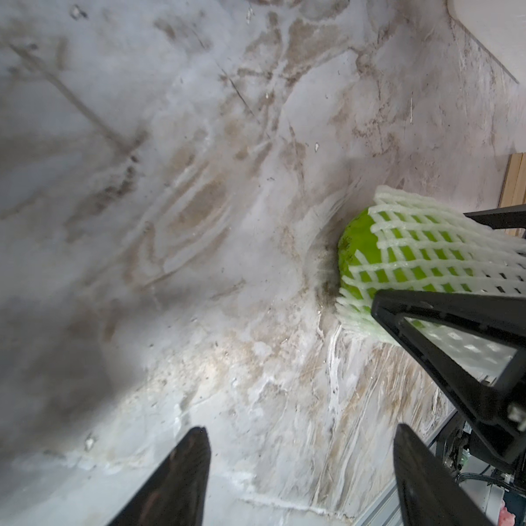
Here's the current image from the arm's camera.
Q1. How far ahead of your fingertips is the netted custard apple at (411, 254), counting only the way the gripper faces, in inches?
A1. 2.9 inches.

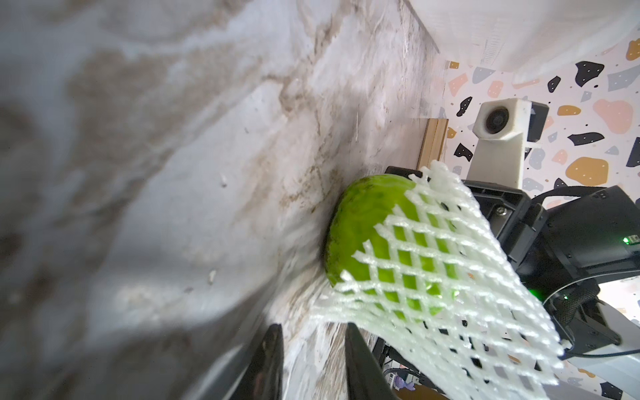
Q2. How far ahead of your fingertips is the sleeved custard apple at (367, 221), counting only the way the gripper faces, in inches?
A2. 1.0 inches.

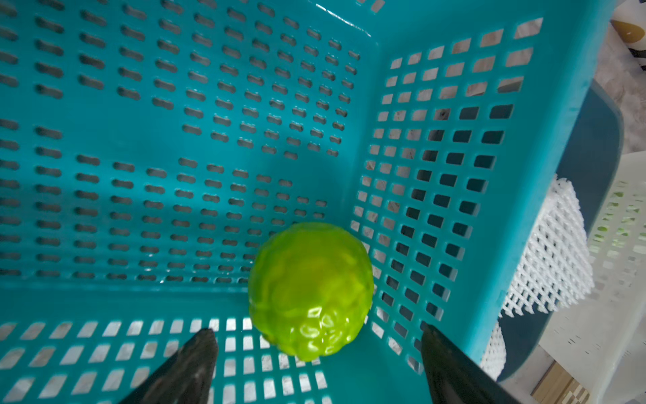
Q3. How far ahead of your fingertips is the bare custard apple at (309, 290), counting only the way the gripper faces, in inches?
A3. 0.7 inches.

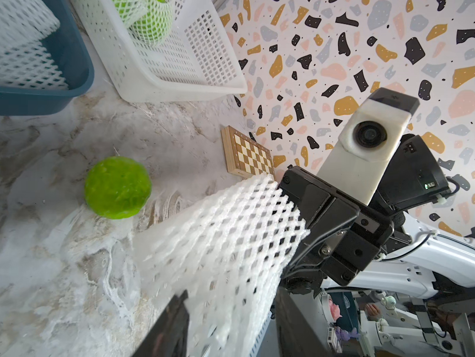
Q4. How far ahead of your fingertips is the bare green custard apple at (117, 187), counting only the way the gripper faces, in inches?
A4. 5.4 inches.

